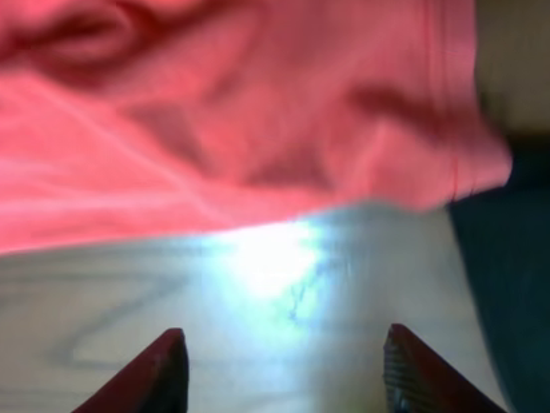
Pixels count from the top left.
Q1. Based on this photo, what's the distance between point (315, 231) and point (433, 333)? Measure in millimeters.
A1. approximately 89 mm

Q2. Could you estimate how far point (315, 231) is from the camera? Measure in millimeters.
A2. approximately 204 mm

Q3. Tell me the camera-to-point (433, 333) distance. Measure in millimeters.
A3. approximately 228 mm

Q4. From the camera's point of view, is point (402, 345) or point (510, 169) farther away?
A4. point (510, 169)

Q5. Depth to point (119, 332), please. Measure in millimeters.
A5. approximately 244 mm

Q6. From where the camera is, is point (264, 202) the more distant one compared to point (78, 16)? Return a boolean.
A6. true

